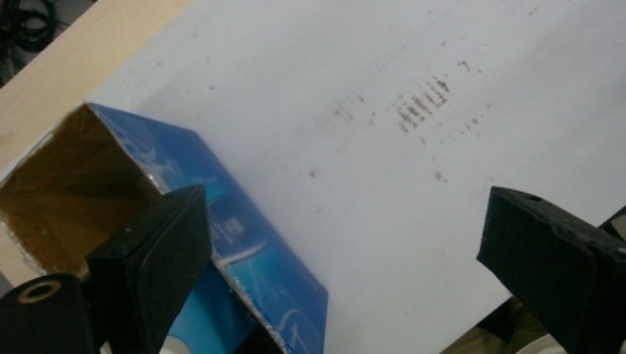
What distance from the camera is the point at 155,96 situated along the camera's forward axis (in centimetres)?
37.6

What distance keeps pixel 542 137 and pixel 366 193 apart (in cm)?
20.9

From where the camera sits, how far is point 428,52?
1.194 feet

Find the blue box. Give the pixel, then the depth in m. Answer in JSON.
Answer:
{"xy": [244, 244], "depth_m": 0.263}

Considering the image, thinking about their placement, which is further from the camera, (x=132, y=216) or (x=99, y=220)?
(x=132, y=216)

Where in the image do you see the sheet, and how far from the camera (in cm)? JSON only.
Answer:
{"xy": [332, 75], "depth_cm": 36.9}

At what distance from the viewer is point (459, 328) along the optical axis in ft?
1.220

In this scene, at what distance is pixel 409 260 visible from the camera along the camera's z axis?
37.1 cm

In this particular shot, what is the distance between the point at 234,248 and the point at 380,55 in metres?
0.268

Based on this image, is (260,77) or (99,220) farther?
(260,77)

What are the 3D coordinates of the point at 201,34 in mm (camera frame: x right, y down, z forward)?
(-131, -167, 373)

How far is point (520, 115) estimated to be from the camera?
361 millimetres

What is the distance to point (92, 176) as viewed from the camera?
0.296 meters

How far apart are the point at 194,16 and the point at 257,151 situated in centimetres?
17.5

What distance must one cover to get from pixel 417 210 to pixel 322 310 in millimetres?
154

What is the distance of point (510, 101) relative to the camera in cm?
36.2

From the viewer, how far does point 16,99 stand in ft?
1.303

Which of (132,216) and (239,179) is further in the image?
(239,179)

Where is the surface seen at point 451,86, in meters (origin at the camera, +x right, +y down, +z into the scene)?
(0.157, -0.104, 0.364)
